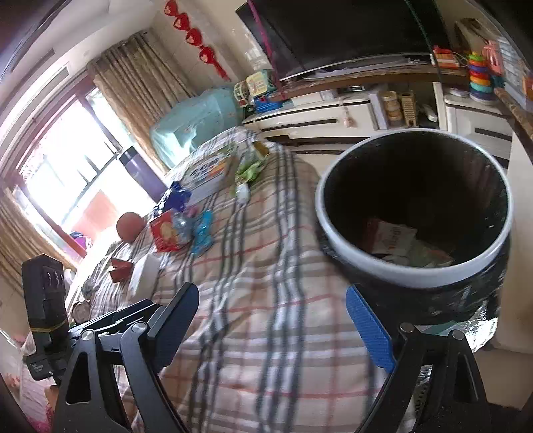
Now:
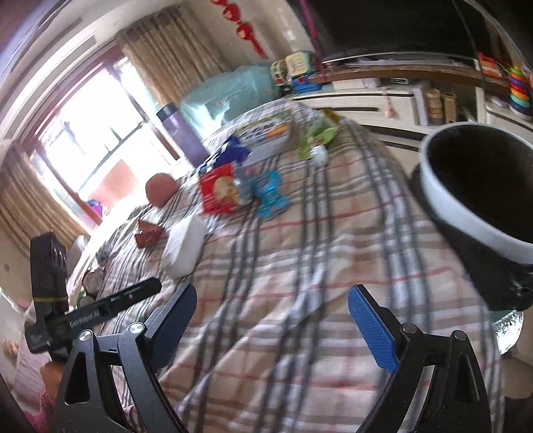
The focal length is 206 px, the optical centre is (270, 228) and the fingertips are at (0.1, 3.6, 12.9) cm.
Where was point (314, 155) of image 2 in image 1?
[238, 193]
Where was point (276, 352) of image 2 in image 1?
[198, 360]
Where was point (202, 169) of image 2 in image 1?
[156, 211]
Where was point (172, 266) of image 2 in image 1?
[133, 298]
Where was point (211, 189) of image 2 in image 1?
[159, 231]
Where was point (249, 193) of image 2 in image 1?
[189, 232]
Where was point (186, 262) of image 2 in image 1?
[144, 294]
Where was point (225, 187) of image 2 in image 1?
[169, 230]
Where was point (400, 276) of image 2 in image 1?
[283, 303]
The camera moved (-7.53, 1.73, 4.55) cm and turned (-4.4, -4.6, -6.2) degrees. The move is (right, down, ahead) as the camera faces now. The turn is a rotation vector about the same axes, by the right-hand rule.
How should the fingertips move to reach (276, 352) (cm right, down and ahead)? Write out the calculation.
Same point in image 1: (198, 360)
Lens distortion: too large to triangulate
Depth ≈ 13.3 cm
Right of the camera ≈ 0.4 cm
Down from the camera ≈ 9.2 cm
Offset = (right, down, depth) - fingertips = (0.4, 9.2, 13.3) - (0.1, 3.6, 12.9) = (0.3, 5.6, 0.4) cm
Is that point where the fingertips would close? no
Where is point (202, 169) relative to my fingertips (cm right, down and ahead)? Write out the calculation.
Same point in image 1: (156, 211)
Lens distortion: too large to triangulate
Depth ≈ 32.9 cm
Right of the camera ≈ -11.7 cm
Down from the camera ≈ -10.2 cm
Offset = (right, down, depth) - fingertips = (-11.7, -10.2, 32.9) - (0.1, 3.6, 12.9) = (-11.8, -13.8, 20.0) cm
Is that point where the fingertips would close? no
